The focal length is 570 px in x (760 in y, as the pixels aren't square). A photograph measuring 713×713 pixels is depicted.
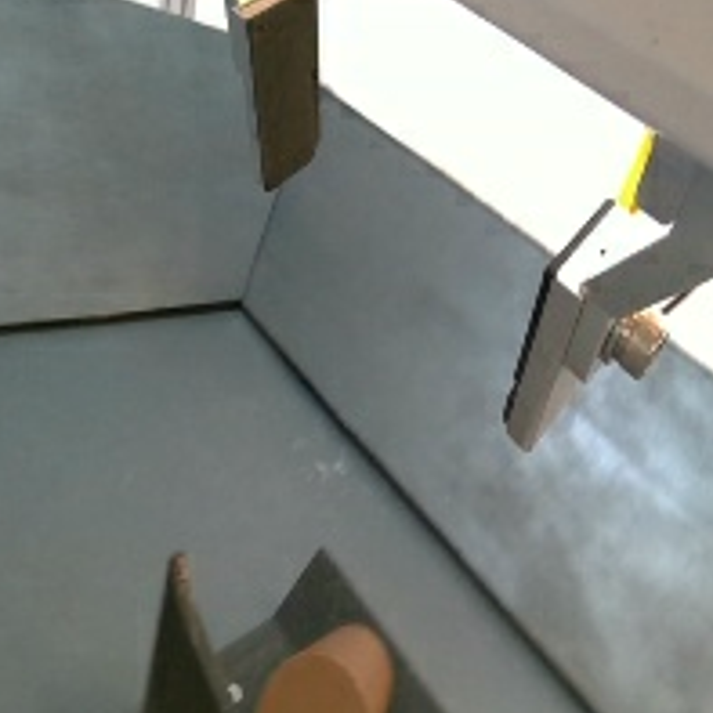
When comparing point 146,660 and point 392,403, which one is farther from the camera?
point 392,403

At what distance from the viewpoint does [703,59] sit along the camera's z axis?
0.202 ft

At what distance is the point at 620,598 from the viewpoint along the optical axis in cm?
36.4

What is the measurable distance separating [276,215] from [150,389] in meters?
0.216

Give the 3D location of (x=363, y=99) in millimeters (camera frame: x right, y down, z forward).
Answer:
(9, -234, 696)

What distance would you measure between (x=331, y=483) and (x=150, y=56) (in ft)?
1.068

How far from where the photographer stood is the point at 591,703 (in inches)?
13.59

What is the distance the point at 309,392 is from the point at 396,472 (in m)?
0.103

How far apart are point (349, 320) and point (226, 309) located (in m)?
0.124

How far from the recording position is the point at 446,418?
446 mm

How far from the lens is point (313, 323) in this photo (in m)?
0.515

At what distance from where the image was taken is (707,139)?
6.5cm

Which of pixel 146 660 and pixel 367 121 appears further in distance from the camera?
pixel 367 121

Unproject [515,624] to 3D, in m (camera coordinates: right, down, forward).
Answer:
(0.108, 0.137, 0.379)

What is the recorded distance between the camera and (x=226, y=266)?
0.540m

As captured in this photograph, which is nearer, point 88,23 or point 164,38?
point 88,23

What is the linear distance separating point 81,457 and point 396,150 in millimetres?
371

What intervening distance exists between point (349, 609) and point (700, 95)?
0.269m

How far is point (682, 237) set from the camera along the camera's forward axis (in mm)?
90

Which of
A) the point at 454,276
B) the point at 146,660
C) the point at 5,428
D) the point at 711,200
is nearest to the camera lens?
the point at 711,200

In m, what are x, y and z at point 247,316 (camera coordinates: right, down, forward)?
(-0.105, -0.029, 0.550)

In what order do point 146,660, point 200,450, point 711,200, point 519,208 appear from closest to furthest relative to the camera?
1. point 711,200
2. point 146,660
3. point 200,450
4. point 519,208

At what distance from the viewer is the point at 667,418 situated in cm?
40.4
